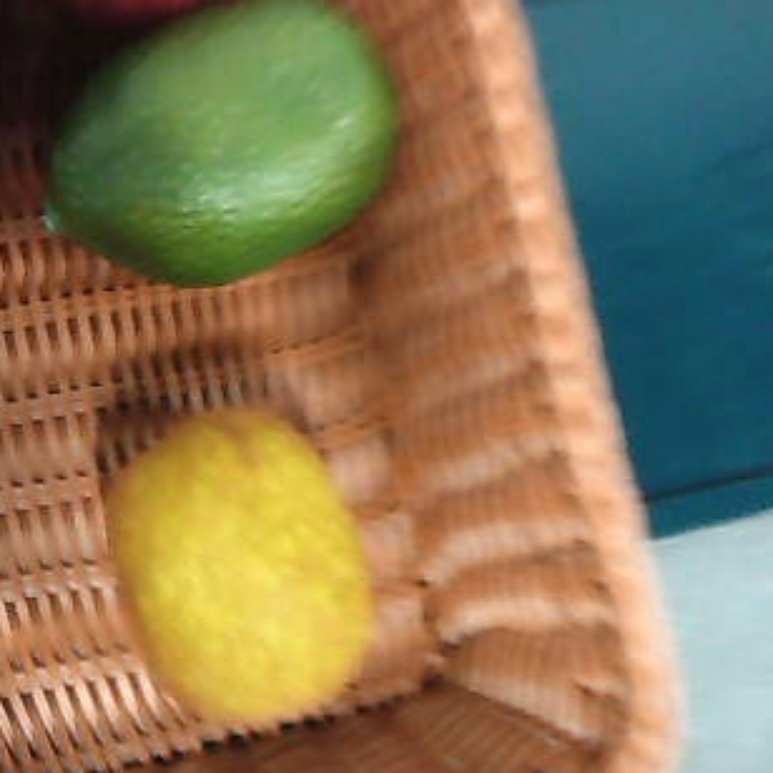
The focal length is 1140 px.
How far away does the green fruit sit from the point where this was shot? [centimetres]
24.1 cm, roughly.

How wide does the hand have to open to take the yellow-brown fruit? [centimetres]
5.6 cm

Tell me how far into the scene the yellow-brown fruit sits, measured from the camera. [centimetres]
Roughly 23.9 cm from the viewpoint.

